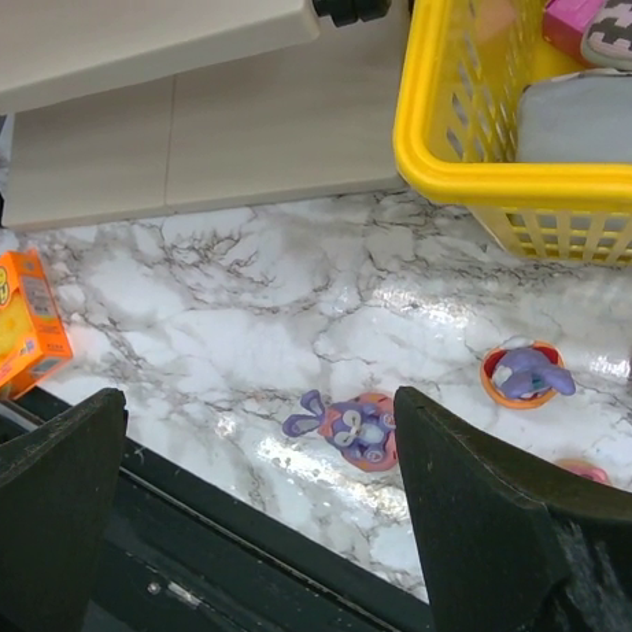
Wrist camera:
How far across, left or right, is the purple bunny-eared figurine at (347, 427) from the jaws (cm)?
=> 5.9 to the right
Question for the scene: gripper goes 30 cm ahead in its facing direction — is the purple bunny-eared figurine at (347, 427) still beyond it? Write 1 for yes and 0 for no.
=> 0
